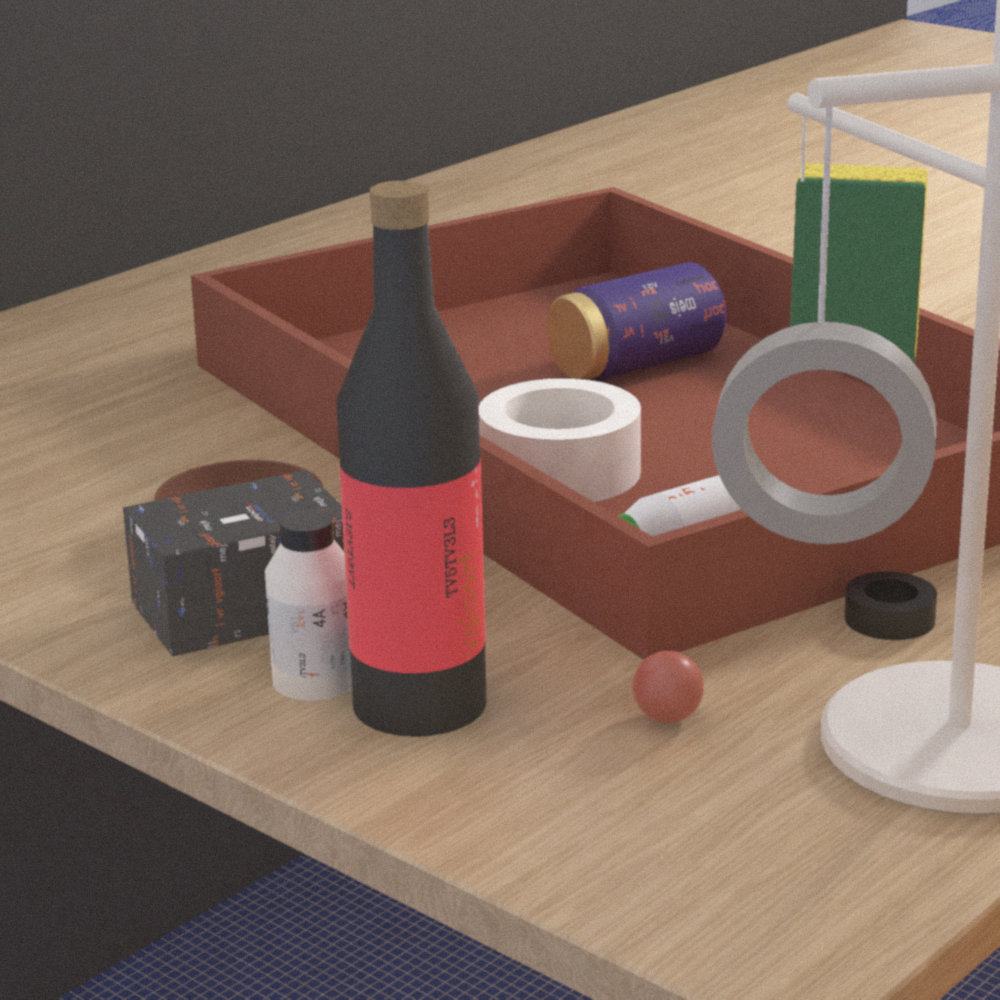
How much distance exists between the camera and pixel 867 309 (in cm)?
122.4

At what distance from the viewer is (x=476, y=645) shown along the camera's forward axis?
1.257 m

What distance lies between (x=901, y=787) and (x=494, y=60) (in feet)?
4.246

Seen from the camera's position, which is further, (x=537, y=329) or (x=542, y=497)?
(x=537, y=329)

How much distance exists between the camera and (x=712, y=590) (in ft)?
4.395

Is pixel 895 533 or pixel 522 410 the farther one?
pixel 522 410

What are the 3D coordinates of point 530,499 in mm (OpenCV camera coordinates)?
(19, 0, 1401)

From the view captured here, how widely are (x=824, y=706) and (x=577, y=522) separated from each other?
0.618 ft

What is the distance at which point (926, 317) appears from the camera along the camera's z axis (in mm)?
1641

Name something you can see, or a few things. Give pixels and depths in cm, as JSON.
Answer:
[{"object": "bottle", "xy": [411, 494], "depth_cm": 119.8}, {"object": "ball", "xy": [668, 687], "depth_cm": 124.3}]

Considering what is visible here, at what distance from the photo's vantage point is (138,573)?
4.540 feet

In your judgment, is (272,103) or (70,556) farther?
(272,103)

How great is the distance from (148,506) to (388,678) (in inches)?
8.95

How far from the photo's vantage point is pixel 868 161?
2.283m

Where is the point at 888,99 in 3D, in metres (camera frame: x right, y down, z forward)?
(0.180, -0.186, 1.060)

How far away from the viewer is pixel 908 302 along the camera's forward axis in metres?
1.218

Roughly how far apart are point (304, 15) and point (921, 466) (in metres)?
1.156

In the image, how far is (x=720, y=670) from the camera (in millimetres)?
1321
